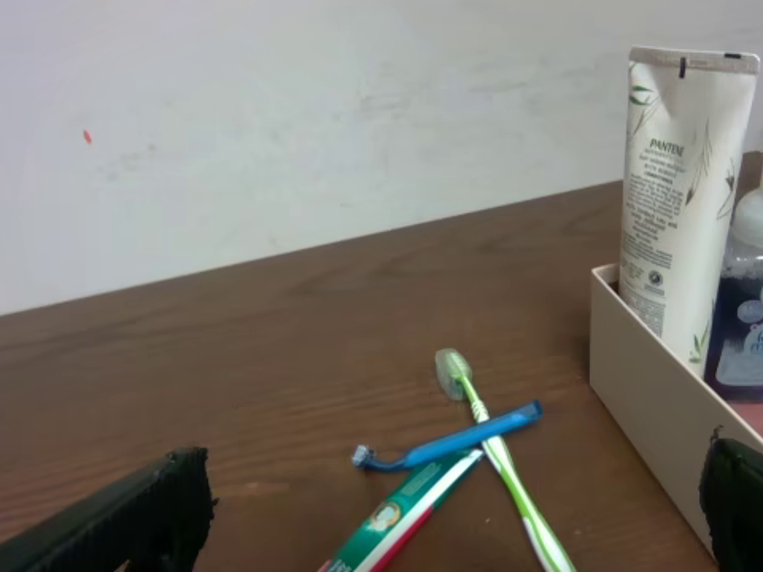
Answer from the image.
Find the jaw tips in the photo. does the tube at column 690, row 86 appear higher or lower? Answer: higher
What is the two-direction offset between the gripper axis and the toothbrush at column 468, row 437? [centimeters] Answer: right: 1.3 centimeters; down: 14.7 centimeters
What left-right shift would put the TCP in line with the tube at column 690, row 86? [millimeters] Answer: right: 107 millimeters
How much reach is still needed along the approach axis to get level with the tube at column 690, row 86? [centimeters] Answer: 16.9 centimeters
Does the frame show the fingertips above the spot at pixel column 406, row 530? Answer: yes
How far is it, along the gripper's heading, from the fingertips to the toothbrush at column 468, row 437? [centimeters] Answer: 17.0 centimeters
